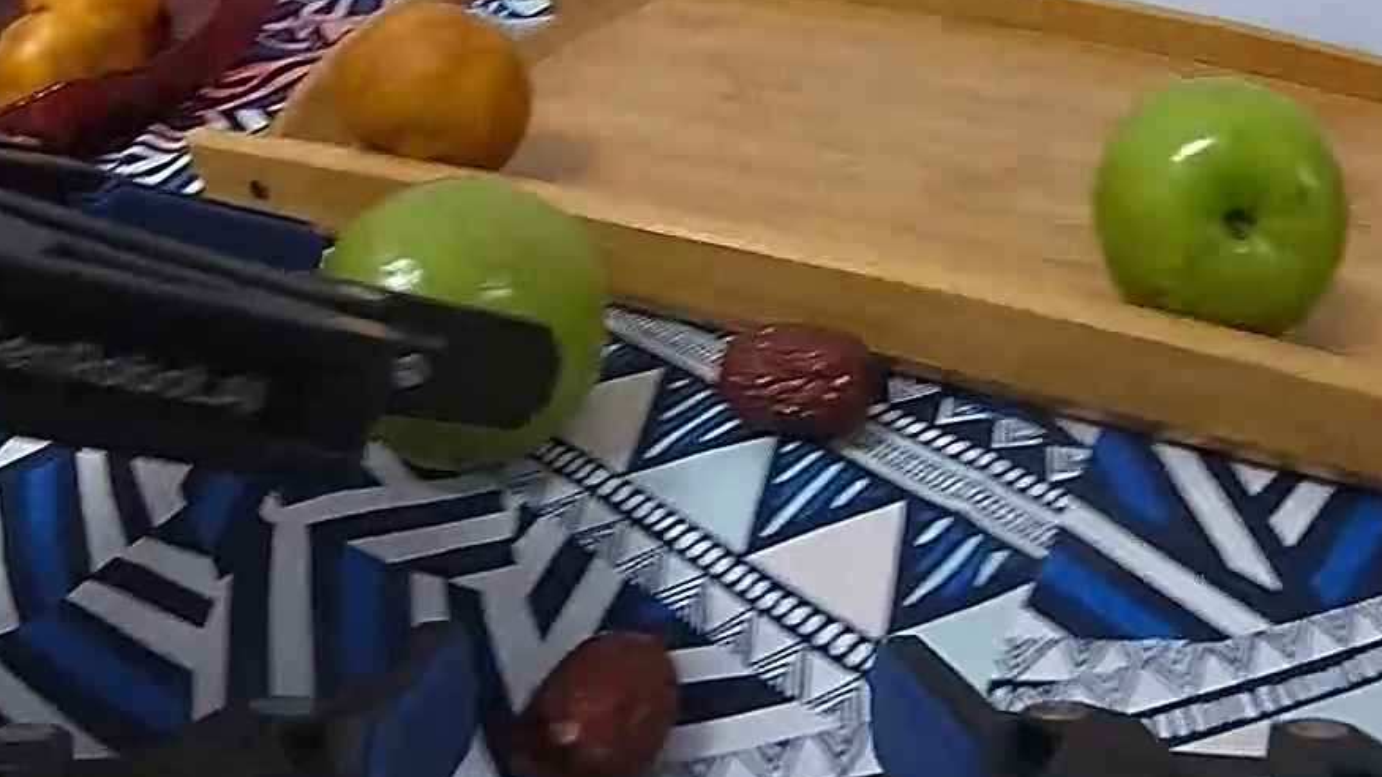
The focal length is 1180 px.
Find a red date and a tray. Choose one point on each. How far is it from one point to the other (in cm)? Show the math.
Red date: pixel (599, 720), depth: about 16.5 cm
Tray: pixel (1163, 400), depth: about 22.1 cm
Difference across the image: about 11.7 cm
Depth difference = 22.1 - 16.5 = 5.6 cm
Distance = sqrt(difference across the image^2 + depth difference^2) = sqrt(11.7^2 + 5.6^2) = 13.0 cm
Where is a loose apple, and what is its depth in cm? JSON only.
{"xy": [499, 242], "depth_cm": 21.3}
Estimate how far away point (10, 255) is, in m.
0.107
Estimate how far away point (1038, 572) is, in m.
0.201
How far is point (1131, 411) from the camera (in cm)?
22.7
